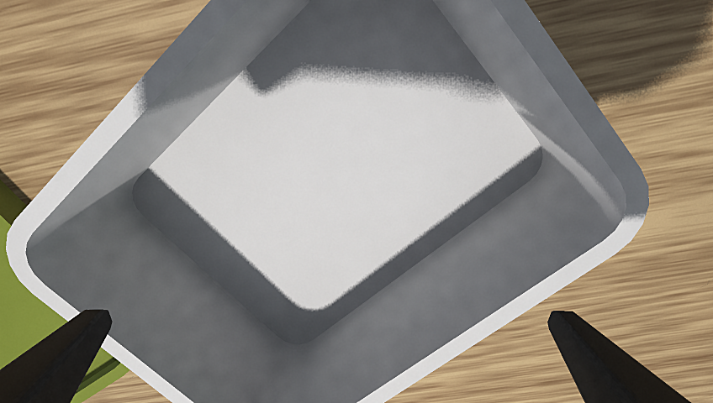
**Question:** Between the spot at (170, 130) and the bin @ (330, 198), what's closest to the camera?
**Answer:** The spot at (170, 130).

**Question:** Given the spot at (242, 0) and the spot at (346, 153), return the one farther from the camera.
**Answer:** The spot at (346, 153).

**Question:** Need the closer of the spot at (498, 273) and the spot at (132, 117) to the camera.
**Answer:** The spot at (132, 117).

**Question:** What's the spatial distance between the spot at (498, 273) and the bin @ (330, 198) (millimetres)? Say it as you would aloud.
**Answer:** Eighty-four millimetres.

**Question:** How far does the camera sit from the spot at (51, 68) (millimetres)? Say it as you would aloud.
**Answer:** One hundred eighty-four millimetres.

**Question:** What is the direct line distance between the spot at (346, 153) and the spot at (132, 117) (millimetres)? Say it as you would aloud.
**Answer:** Ninety-two millimetres.

